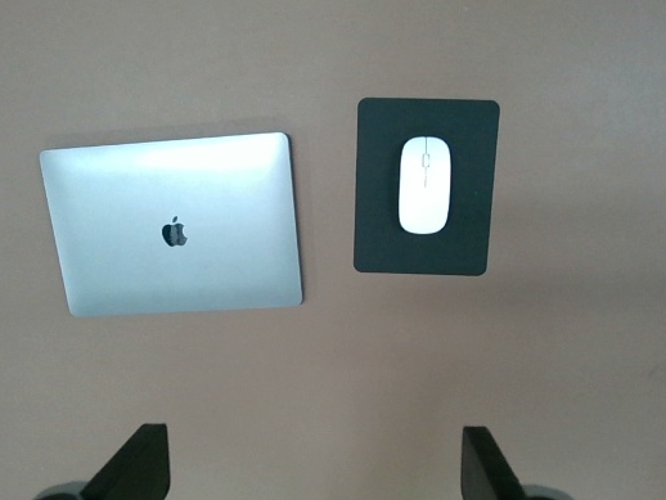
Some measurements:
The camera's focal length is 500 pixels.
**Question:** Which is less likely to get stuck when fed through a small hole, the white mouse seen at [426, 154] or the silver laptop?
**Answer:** The white mouse

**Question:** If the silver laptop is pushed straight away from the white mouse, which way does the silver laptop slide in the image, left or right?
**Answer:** Left

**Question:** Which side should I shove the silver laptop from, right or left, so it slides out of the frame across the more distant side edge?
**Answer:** Left

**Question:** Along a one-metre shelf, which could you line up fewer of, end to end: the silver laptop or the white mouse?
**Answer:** The silver laptop

